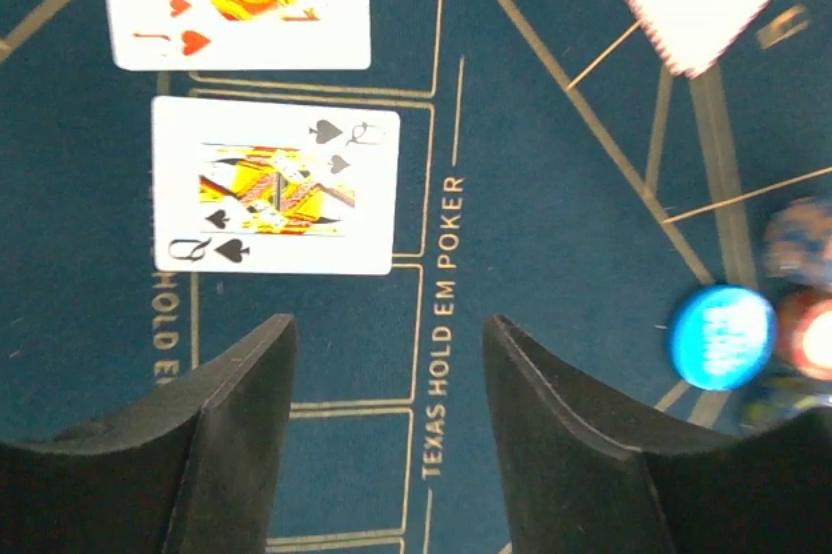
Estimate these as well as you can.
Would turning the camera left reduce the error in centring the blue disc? No.
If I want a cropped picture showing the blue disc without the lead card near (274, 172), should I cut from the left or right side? Left.
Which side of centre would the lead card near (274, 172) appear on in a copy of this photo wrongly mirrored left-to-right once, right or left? Right.
